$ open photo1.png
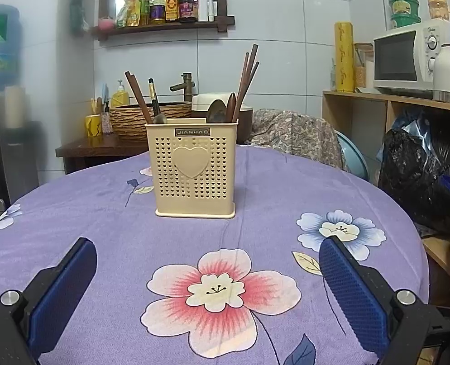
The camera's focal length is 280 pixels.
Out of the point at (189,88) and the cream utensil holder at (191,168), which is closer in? the cream utensil holder at (191,168)
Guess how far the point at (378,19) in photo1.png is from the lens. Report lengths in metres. 1.015 metres
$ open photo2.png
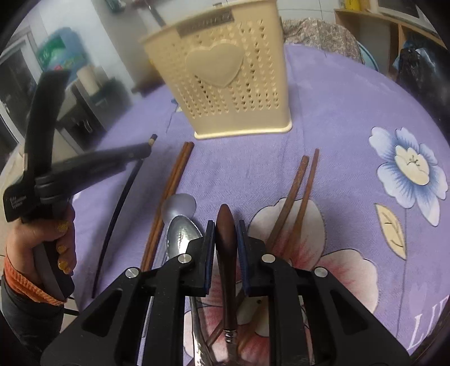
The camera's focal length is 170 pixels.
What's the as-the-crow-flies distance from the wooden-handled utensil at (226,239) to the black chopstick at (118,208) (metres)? 0.173 metres
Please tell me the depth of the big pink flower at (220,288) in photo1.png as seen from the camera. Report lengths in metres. 0.288 metres
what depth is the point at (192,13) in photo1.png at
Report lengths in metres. 1.159 metres
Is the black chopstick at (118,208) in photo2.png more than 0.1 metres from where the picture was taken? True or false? true
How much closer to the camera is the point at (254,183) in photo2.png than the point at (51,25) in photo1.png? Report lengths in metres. 0.719 metres
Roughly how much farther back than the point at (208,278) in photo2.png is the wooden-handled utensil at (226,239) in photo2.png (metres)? 0.043 metres
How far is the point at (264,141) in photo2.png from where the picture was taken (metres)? 0.194 metres
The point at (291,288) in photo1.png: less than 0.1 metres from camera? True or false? false
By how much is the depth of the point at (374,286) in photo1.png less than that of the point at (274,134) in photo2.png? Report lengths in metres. 0.119 metres
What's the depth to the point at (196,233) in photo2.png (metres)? 0.133 metres
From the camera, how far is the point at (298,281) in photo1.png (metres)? 0.295 metres
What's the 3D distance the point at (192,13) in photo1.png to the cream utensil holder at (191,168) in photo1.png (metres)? 1.083 metres
